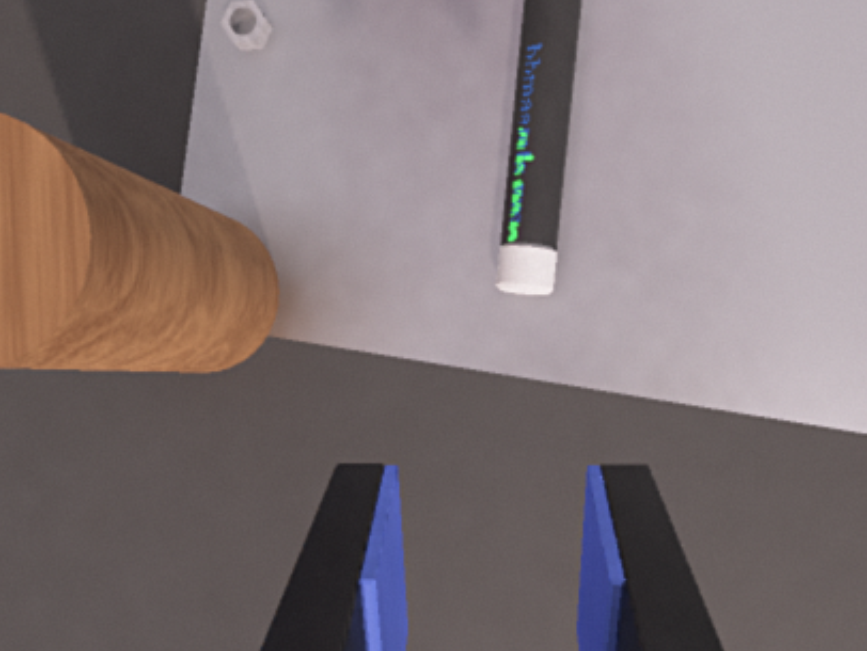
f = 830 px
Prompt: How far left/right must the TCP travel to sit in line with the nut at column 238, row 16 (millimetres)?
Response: left 62 mm

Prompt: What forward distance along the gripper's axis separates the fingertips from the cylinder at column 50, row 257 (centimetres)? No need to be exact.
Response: approx. 5 cm

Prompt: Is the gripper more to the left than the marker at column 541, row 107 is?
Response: yes

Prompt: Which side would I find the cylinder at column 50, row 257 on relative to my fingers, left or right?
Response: left

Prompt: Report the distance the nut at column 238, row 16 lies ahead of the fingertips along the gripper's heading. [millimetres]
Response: approx. 148 mm

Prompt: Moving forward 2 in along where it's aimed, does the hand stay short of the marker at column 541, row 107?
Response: yes

